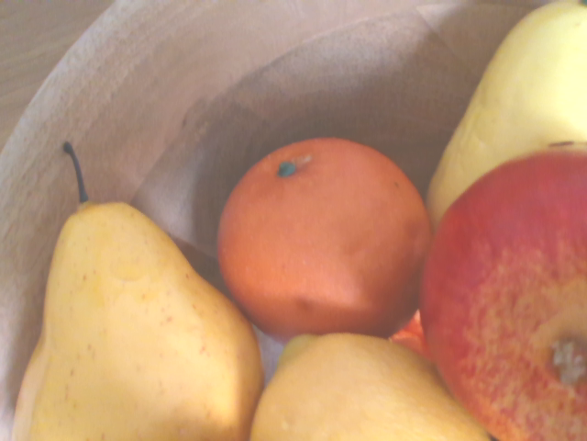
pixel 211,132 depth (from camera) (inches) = 7.6
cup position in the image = cup not found
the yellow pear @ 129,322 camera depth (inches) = 5.8
